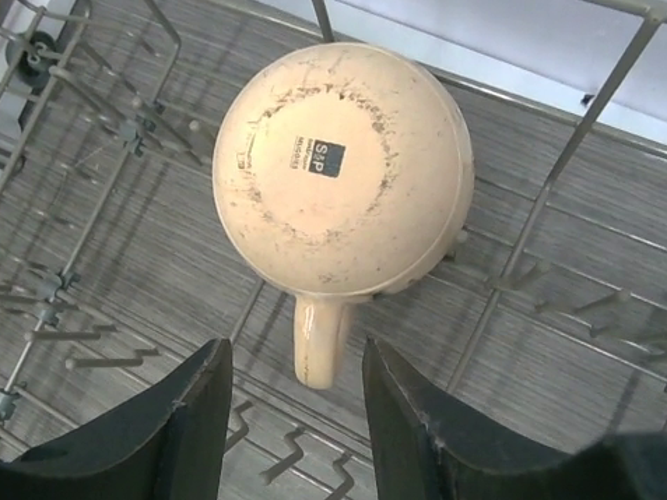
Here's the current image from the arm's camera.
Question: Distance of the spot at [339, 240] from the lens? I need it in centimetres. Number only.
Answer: 19

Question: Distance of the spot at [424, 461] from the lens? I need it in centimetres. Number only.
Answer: 7

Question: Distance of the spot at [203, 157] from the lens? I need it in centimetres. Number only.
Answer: 35

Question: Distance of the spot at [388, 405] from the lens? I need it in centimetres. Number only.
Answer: 11

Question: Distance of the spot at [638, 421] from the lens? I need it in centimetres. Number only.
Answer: 27

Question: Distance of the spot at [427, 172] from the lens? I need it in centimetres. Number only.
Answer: 18

